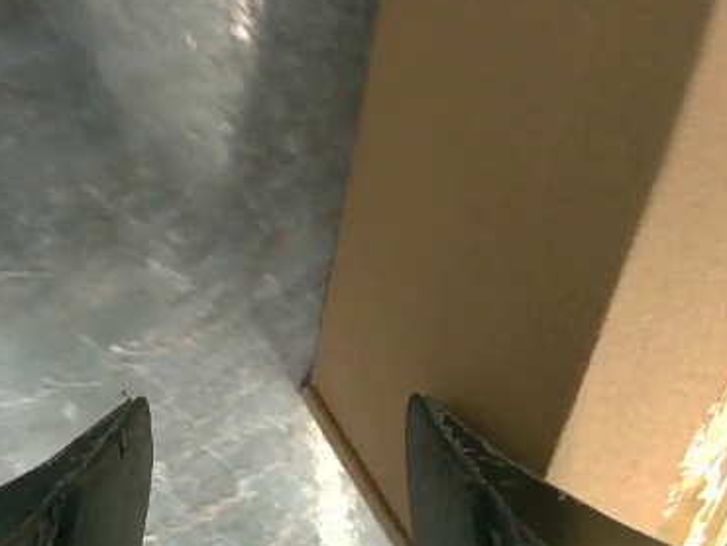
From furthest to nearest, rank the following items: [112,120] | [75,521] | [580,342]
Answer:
[112,120] → [580,342] → [75,521]

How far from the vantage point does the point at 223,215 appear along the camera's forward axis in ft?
0.597

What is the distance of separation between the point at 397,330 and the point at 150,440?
0.057 metres

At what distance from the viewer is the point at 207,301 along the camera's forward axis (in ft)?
0.622

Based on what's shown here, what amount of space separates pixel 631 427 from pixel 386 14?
4.04 inches

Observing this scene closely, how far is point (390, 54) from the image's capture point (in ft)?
0.562

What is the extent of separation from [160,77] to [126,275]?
0.046 m

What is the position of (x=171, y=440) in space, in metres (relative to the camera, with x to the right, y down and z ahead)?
(-0.052, 0.045, 0.202)

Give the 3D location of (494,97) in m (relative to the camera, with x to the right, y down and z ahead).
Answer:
(0.022, -0.030, 0.135)

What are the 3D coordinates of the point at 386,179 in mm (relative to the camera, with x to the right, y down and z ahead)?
(5, -20, 172)

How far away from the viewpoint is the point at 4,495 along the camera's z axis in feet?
0.299

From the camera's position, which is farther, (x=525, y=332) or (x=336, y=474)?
(x=336, y=474)

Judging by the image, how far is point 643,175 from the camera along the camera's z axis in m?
0.107

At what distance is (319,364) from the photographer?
20.7cm

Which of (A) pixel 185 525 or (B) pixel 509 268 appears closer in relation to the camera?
(B) pixel 509 268

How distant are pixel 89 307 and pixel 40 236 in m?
0.021

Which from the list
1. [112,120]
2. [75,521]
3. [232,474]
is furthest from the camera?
[232,474]

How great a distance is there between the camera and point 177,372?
194 millimetres

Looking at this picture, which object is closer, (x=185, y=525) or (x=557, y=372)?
(x=557, y=372)

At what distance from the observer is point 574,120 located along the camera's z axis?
0.386ft

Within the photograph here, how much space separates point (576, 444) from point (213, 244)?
9.9cm

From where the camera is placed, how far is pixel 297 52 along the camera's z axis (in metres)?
0.173

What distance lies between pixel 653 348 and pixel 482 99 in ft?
0.169
